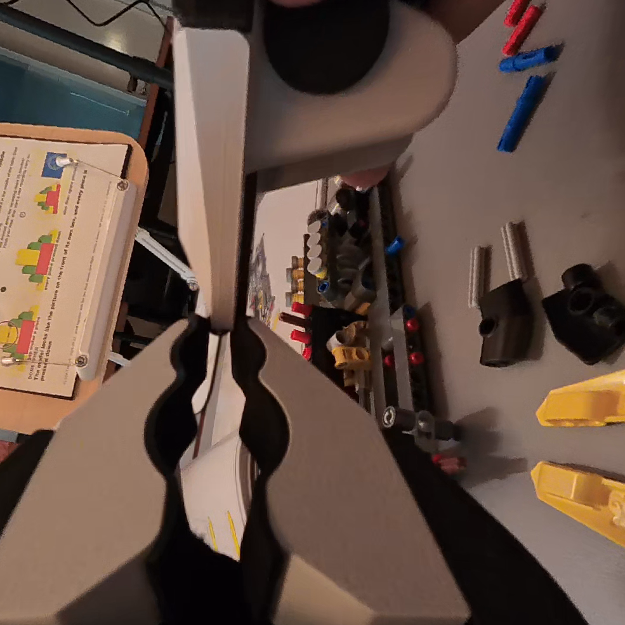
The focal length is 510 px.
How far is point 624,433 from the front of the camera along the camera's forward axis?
0.14 metres

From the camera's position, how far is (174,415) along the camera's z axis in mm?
98

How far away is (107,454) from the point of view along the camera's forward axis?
82 mm

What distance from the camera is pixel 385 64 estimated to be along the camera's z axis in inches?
4.86

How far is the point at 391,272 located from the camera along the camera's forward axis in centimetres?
24.7

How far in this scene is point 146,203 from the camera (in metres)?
1.95

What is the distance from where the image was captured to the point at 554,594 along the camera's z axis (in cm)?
7.0

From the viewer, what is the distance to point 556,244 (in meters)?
0.18

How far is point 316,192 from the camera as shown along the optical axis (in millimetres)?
382
